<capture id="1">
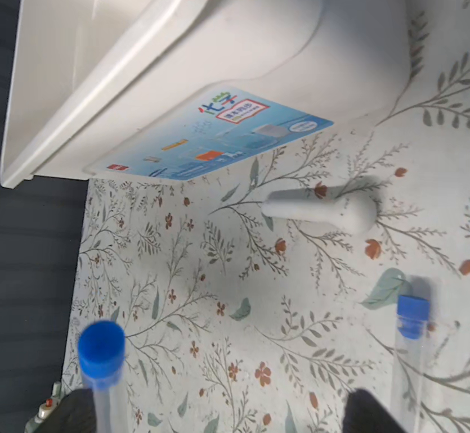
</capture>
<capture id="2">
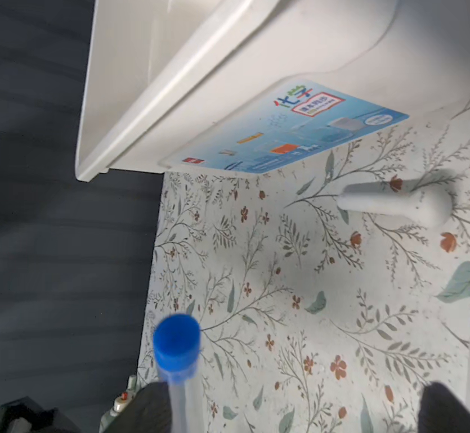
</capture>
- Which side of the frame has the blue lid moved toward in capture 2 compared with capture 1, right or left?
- right
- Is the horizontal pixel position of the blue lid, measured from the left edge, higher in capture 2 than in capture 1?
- yes
